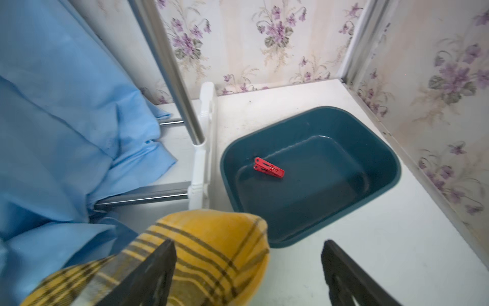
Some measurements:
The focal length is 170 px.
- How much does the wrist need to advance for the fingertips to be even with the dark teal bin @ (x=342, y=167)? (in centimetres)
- About 20.8 cm, forward only.
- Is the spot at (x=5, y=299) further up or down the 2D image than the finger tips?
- In the 2D image, the spot at (x=5, y=299) appears further down.
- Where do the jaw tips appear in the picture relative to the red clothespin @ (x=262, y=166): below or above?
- In the picture, the jaw tips are below the red clothespin @ (x=262, y=166).
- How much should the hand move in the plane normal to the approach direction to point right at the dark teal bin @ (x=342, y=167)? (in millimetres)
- Move 174 mm to the right and 76 mm down.
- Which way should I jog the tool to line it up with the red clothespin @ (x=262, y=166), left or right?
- The answer is right.
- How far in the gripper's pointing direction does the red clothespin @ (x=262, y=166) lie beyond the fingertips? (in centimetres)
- 19.7 cm ahead.
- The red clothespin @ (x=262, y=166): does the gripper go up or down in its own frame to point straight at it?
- It's down.
